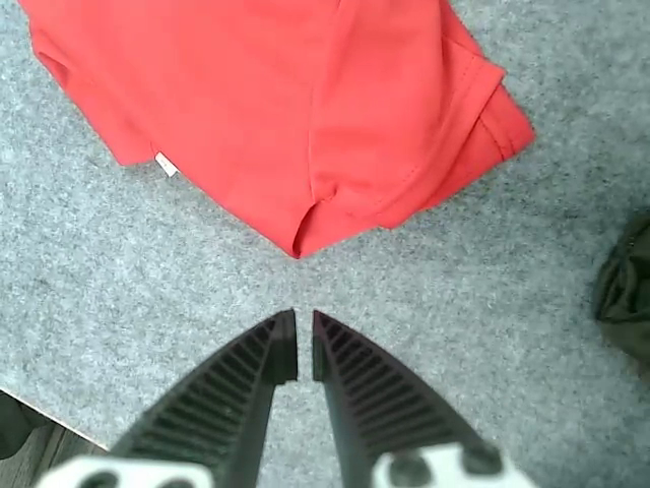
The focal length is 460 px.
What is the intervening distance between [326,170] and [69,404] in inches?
8.57

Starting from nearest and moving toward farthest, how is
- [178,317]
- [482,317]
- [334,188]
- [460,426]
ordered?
[460,426]
[334,188]
[482,317]
[178,317]

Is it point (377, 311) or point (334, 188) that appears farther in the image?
point (377, 311)

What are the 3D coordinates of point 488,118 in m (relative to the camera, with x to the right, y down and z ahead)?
(0.082, -0.063, 0.228)

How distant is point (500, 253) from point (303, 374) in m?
0.127

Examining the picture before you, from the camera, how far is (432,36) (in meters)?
0.207

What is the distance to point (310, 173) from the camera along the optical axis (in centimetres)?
21.4

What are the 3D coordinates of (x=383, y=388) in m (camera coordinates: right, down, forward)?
(0.013, 0.031, 0.099)

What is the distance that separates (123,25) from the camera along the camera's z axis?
0.206m

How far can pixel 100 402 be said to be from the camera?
11.03 inches

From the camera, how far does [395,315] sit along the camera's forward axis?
0.250 metres

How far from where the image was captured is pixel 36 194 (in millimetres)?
273

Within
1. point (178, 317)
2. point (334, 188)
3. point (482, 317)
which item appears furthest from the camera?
point (178, 317)

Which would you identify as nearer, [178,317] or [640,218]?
[640,218]

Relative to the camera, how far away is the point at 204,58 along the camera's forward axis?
0.204m

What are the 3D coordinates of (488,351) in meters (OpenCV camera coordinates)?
(0.087, 0.057, 0.244)

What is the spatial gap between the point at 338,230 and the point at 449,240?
0.060 meters

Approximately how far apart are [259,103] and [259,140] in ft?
0.055

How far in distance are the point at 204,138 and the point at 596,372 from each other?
0.230 m

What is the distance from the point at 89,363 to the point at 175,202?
11.3 cm

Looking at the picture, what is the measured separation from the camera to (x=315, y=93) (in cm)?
20.3

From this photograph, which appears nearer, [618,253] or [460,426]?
[460,426]

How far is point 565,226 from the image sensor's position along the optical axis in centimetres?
23.4
